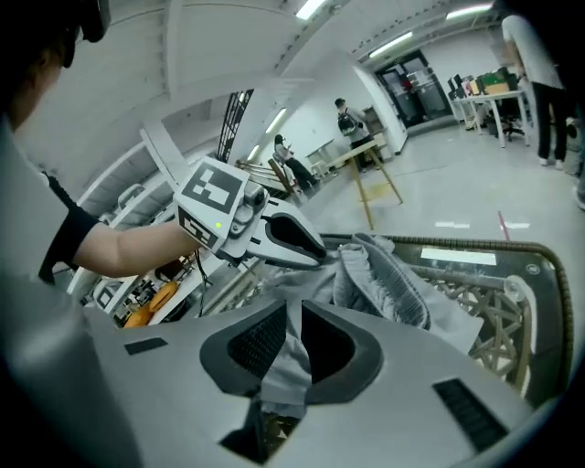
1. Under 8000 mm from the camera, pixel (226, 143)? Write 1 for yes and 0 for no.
1
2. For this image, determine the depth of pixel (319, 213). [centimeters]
Looks like 235.8 cm.
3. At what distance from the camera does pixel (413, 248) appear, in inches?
6.7 in from the camera.
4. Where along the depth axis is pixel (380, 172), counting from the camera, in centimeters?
Looks like 229.2 cm.
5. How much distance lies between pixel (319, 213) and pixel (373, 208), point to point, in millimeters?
998 mm
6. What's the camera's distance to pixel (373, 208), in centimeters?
It's 149.6 cm away.
